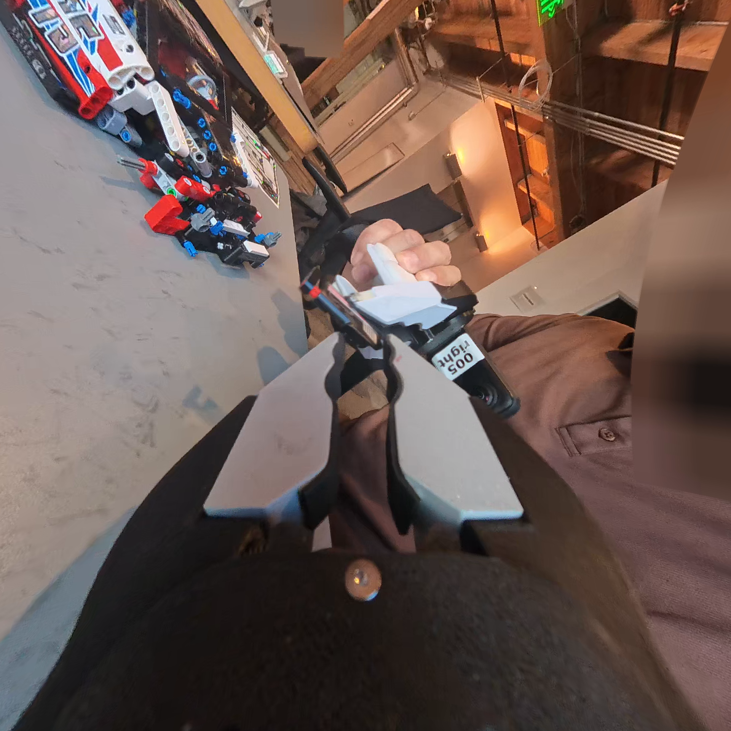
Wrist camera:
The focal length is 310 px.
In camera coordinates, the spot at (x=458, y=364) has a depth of 0.268m.
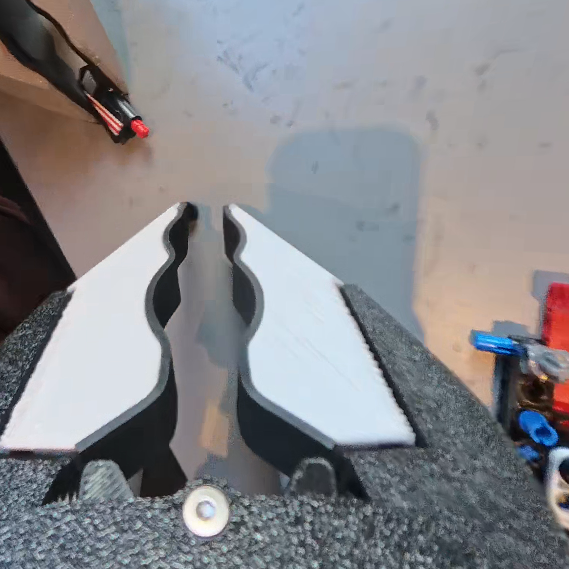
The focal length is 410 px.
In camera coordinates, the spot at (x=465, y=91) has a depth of 0.133m.
